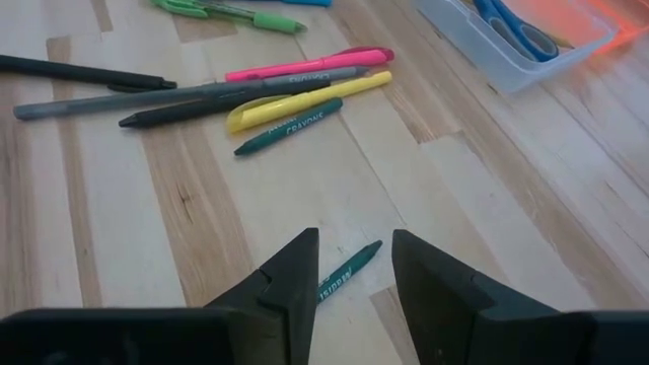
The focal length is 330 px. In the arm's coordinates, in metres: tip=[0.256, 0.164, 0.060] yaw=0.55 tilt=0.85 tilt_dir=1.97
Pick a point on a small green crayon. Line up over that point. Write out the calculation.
Small green crayon: at (346, 273)
Where the gripper would land: (320, 287)
Error right in the picture ≈ 0.014 m
Error up in the picture ≈ 0.007 m
Picture right, in the arm's axes = (cos(yaw), sin(yaw)) = (cos(0.55), sin(0.55)) = (0.853, 0.523)
Picture up, in the arm's axes = (-sin(yaw), cos(yaw)) = (-0.523, 0.853)
Move = error right * picture right + error up * picture up = 0.014 * (0.853, 0.523) + 0.007 * (-0.523, 0.853) = (0.008, 0.013) m
Goal = tip + move = (0.256, 0.164) + (0.008, 0.013) = (0.264, 0.177) m
Length of the move = sqrt(0.008^2 + 0.013^2) = 0.015 m
Lined up already (within 0.02 m)? 0.015 < 0.02, so yes
